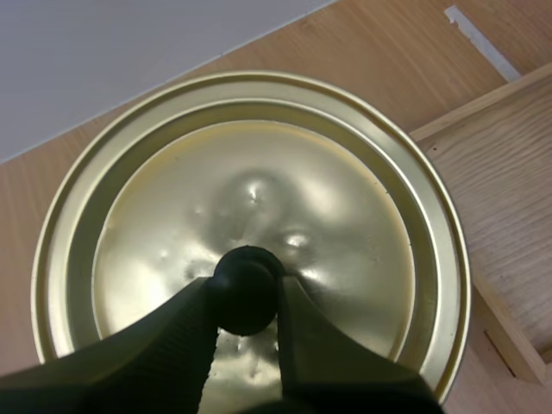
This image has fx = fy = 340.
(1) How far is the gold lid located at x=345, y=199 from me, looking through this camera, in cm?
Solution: 15.1 centimeters.
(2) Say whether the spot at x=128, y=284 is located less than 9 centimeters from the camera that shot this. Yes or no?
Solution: No.
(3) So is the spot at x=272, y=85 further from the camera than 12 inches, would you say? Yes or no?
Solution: No.
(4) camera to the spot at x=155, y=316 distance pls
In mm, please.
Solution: 88 millimeters.
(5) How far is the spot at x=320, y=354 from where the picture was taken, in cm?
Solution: 6.5 centimeters.
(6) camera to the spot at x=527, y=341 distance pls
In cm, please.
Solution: 18.3 centimeters.
